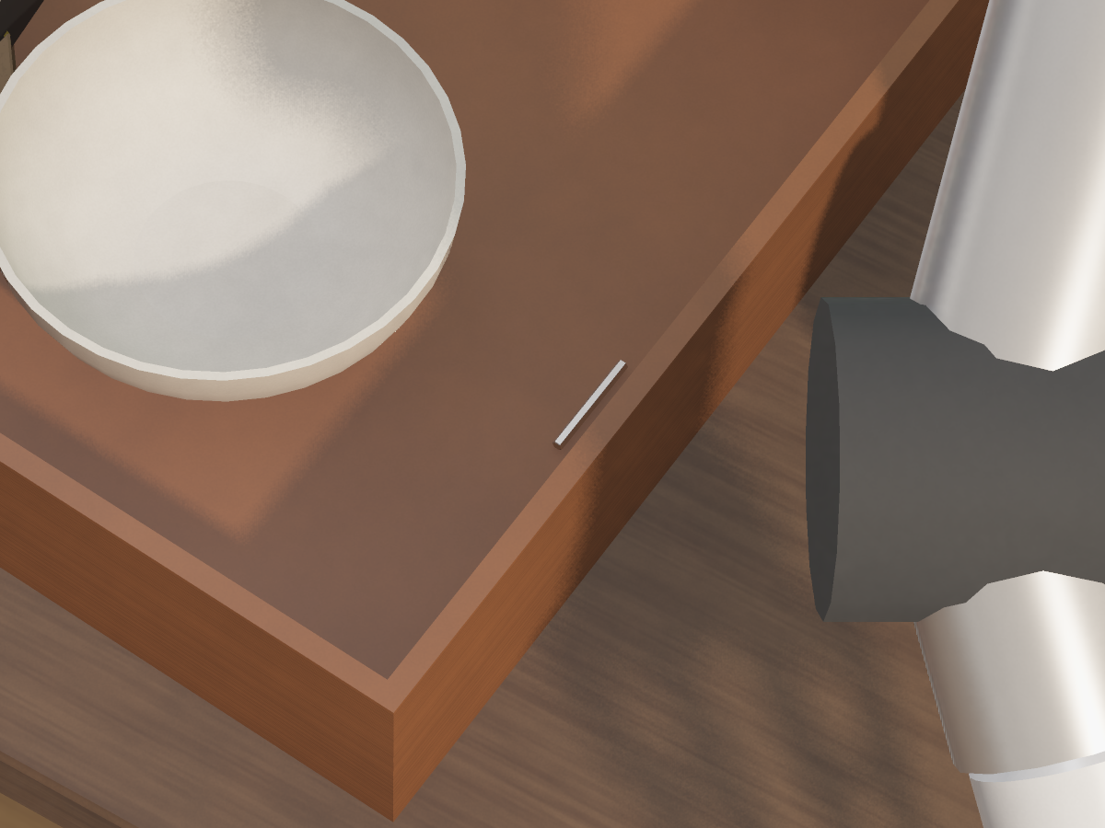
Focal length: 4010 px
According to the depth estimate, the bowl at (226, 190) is 1.32 metres from the camera.
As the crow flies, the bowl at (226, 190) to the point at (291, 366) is 0.11 metres.
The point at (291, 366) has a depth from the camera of 1.22 metres.
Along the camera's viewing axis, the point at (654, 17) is 1.36 metres out.
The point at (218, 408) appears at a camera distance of 1.28 metres.
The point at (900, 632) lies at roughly 1.25 metres from the camera.
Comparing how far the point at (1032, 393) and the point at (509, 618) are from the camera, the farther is the point at (509, 618).
